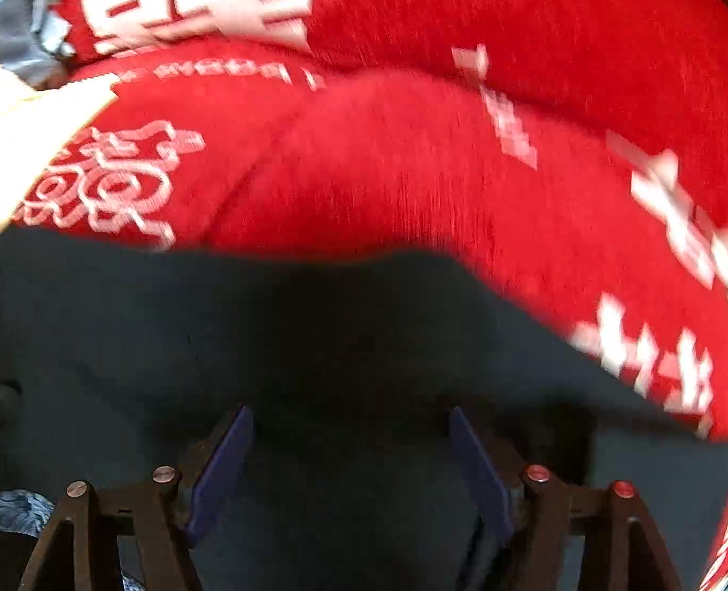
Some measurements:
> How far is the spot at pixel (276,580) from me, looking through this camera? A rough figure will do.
The depth is 9 cm.
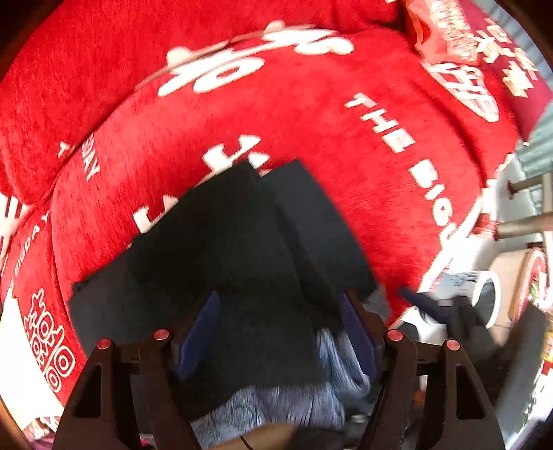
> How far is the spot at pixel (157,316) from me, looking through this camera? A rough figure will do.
The depth is 16 cm.
